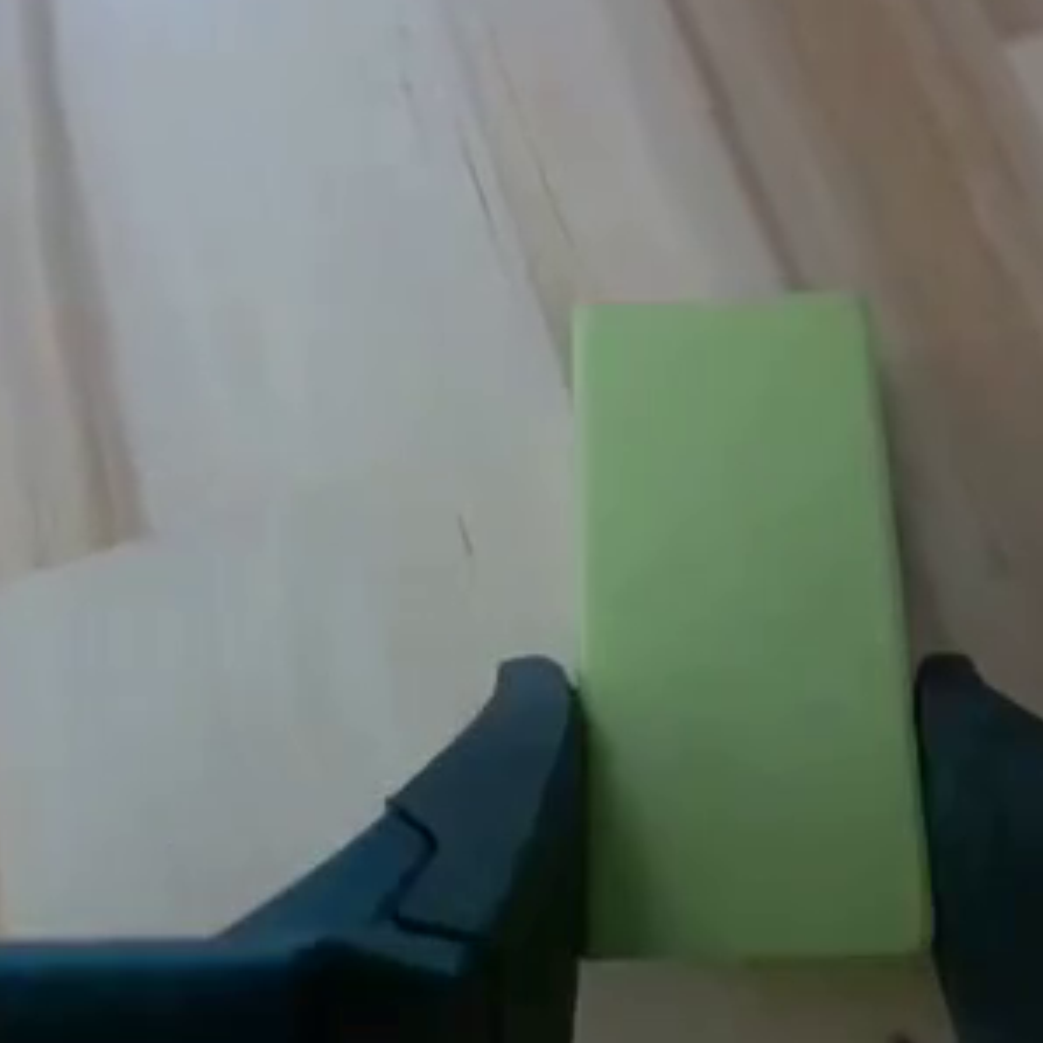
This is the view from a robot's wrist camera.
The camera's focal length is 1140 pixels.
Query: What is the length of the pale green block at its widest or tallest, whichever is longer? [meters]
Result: 0.058 meters
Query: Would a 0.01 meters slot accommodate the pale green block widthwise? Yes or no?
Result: No
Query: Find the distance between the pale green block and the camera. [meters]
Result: 0.092 meters
